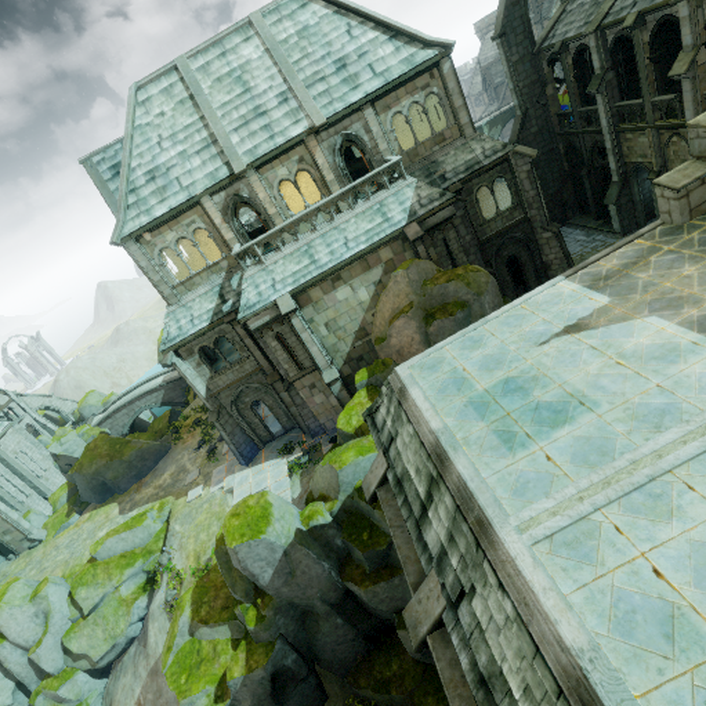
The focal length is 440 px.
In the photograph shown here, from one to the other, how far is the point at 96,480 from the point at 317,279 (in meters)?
24.0

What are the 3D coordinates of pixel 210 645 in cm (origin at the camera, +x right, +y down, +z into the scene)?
(-527, 1086, 1646)

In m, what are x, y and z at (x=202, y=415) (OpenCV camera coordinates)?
(-12.15, 5.01, 35.85)

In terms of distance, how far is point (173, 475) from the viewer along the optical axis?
30901mm

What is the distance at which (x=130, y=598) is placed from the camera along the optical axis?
24.4 metres

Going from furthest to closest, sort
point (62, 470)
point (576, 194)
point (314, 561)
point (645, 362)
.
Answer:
point (62, 470) → point (576, 194) → point (314, 561) → point (645, 362)

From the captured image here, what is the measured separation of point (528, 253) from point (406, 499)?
827 inches

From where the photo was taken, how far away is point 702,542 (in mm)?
4698

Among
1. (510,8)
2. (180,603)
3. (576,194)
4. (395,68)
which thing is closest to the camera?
(180,603)

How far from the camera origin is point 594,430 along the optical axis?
21.2 feet

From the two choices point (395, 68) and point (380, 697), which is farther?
point (395, 68)

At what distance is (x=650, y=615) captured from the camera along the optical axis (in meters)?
4.41

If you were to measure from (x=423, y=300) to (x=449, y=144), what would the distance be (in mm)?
9412

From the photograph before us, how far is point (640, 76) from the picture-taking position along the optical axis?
22862mm

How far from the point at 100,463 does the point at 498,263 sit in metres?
30.8

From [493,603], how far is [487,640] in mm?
555

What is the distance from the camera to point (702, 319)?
7166mm

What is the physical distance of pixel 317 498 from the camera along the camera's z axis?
17.2m

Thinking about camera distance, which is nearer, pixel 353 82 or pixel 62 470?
pixel 353 82

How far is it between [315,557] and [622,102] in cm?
2866

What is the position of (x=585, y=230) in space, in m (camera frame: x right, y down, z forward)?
(16.99, -9.01, 32.16)

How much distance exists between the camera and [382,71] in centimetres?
2156

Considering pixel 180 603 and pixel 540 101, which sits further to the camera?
pixel 540 101
